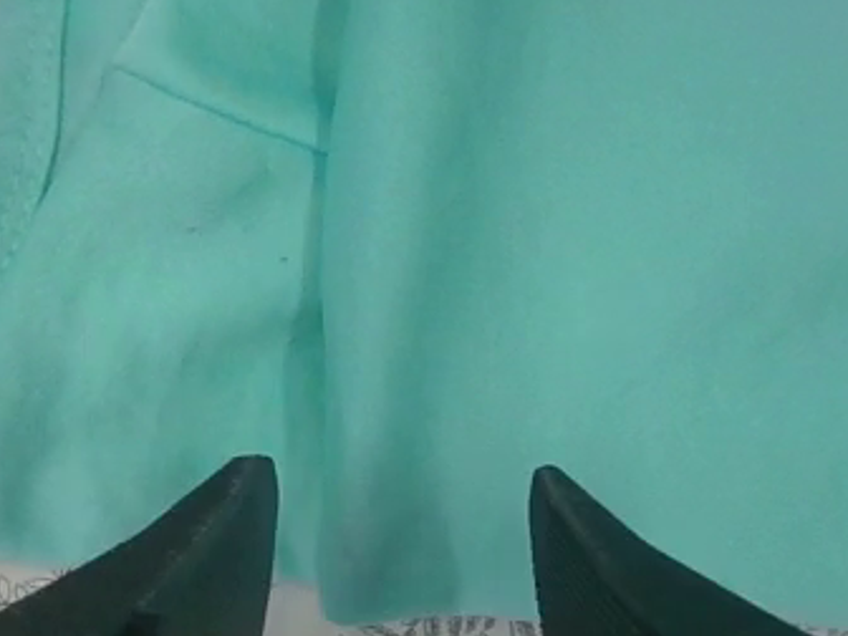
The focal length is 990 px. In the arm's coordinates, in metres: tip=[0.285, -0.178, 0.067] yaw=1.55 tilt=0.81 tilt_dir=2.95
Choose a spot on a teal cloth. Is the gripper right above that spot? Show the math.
Teal cloth: pixel (470, 119)
Where the gripper would land: (372, 458)
Offset right in the picture ≈ 0.017 m
Offset up in the picture ≈ 0.058 m
Picture right, in the arm's axes = (cos(yaw), sin(yaw)) = (cos(1.55), sin(1.55)) = (0.021, 1.000)
Picture up, in the arm's axes = (-sin(yaw), cos(yaw)) = (-1.000, 0.021)
Move = offset right × picture right + offset up × picture up = 0.017 × (0.021, 1.000) + 0.058 × (-1.000, 0.021) = (-0.058, 0.018) m
Target = tip + move = (0.285, -0.178) + (-0.058, 0.018) = (0.227, -0.160) m
Distance to move = √((-0.058)² + 0.018²) = 0.061 m
Lined up (within 0.02 m)? 0.061 ≥ 0.02, so no
